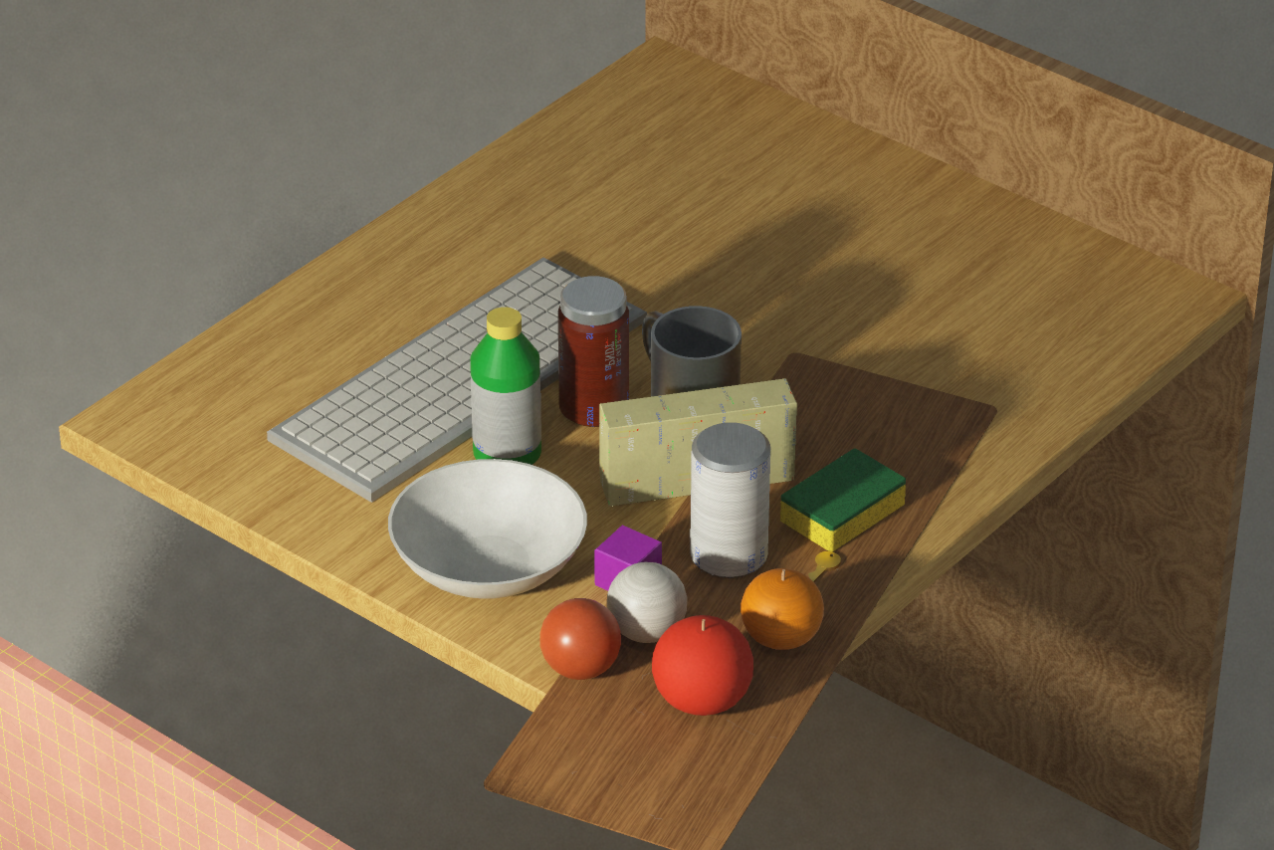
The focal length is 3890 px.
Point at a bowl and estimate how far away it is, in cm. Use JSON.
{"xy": [487, 527], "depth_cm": 334.1}
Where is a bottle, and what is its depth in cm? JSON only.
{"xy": [506, 391], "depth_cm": 335.5}
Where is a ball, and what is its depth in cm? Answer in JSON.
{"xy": [580, 638], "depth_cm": 314.7}
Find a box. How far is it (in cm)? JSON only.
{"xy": [670, 430], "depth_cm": 333.2}
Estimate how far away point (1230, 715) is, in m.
4.232
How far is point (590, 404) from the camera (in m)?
3.437
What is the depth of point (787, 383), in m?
3.366
